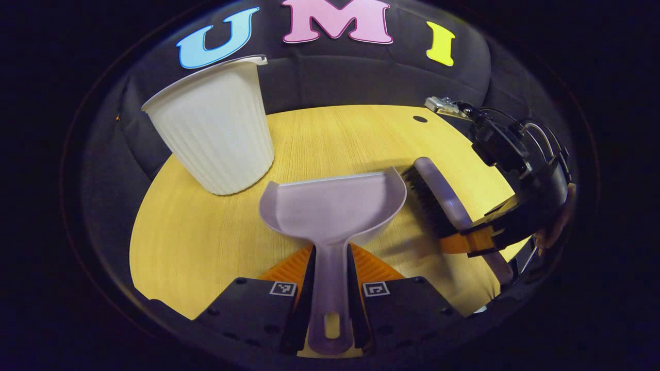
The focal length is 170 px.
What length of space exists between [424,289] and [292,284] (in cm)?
7.5

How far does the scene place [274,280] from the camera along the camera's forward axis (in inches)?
3.42

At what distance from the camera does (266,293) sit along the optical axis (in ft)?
0.217

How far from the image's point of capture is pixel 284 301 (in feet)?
0.202

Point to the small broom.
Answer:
(438,198)

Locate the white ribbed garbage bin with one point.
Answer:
(214,129)

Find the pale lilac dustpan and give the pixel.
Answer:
[333, 206]

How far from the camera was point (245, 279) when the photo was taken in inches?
2.98

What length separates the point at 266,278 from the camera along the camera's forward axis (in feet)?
0.290

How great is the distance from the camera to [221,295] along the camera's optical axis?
0.184ft

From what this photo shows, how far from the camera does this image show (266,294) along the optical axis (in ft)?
0.214

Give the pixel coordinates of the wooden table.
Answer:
(206,237)

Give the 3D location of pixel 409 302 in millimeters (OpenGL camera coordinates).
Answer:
(39, -63, -55)

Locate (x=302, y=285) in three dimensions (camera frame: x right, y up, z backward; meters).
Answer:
(-0.017, -0.067, -0.085)

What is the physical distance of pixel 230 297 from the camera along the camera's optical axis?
56mm
